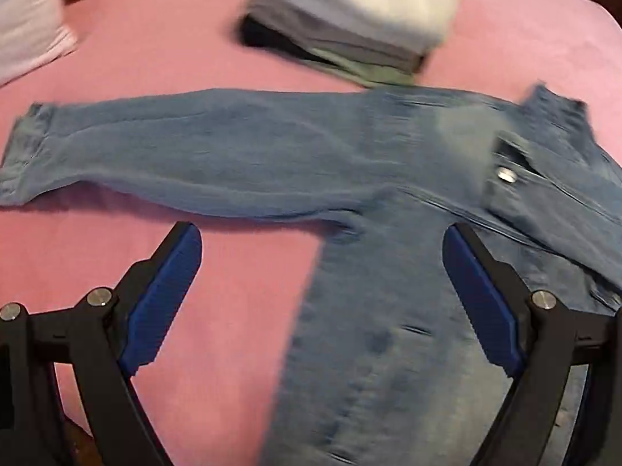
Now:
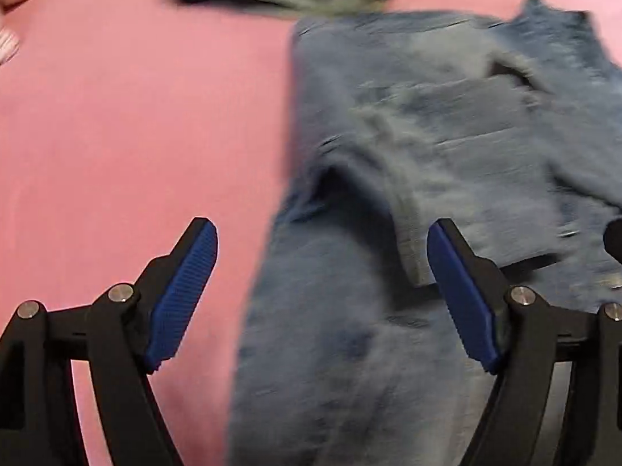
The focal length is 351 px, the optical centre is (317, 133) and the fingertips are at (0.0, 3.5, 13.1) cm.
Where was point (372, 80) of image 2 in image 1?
[399, 143]
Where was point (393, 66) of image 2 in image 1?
[418, 134]
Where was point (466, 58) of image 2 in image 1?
[477, 134]
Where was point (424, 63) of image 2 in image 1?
[442, 134]
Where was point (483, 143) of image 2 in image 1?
[482, 204]
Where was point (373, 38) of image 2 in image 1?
[404, 108]
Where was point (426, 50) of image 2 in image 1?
[446, 123]
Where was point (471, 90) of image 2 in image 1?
[477, 161]
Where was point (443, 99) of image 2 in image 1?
[455, 166]
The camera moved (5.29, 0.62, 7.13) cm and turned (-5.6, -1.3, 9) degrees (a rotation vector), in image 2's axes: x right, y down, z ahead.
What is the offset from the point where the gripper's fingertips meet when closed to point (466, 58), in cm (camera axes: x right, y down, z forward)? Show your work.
In image 1: (477, 134)
Lens distortion: too large to triangulate
Depth ≈ 32.5 cm
Right of the camera ≈ 14.9 cm
Down from the camera ≈ -7.5 cm
Offset = (right, down, depth) - fingertips = (14.9, -7.5, 32.5) - (0.0, 3.5, 13.1) = (14.9, -11.0, 19.4) cm
Between the fingers? no
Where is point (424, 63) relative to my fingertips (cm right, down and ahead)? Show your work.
In image 1: (442, 134)
Lens distortion: too large to triangulate
Depth ≈ 31.6 cm
Right of the camera ≈ 10.0 cm
Down from the camera ≈ -6.6 cm
Offset = (right, down, depth) - fingertips = (10.0, -6.6, 31.6) - (0.0, 3.5, 13.1) = (10.0, -10.1, 18.5) cm
Between the fingers? no
